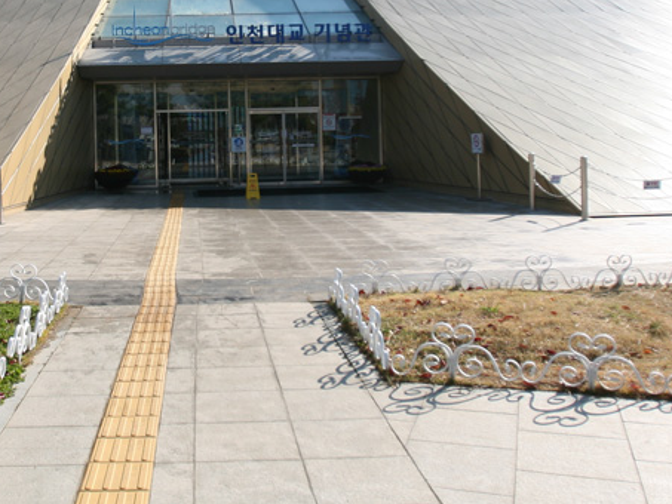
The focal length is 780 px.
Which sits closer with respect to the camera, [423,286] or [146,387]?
[146,387]

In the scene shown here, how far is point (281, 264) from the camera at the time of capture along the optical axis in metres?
9.99

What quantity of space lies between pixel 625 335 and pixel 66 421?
434 cm

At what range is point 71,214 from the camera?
14481 millimetres

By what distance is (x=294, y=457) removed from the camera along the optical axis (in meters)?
4.54

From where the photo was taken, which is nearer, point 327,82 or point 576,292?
point 576,292

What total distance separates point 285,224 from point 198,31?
7924mm

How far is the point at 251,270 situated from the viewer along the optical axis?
9.61 metres

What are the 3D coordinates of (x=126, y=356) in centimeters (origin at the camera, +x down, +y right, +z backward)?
(81, -167, -618)

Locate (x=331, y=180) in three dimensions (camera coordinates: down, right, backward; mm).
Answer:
(-1998, -214, -21248)

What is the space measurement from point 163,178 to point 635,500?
17.5 metres

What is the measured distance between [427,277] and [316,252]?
2206 mm

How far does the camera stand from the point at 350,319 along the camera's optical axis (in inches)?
279

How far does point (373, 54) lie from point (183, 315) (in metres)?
12.8

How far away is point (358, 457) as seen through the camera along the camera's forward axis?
4.57 metres

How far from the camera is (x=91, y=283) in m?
8.62

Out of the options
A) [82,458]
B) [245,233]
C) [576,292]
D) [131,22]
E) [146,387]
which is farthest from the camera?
[131,22]

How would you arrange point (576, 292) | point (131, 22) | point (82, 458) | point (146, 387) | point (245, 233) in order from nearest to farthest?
1. point (82, 458)
2. point (146, 387)
3. point (576, 292)
4. point (245, 233)
5. point (131, 22)

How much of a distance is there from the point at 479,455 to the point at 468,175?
40.9 ft

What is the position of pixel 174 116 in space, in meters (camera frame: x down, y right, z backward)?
(-3.61, -4.32, -20.15)

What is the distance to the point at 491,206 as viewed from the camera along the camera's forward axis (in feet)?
50.9

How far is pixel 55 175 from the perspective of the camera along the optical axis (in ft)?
54.3

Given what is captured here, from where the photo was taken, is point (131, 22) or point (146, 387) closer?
point (146, 387)
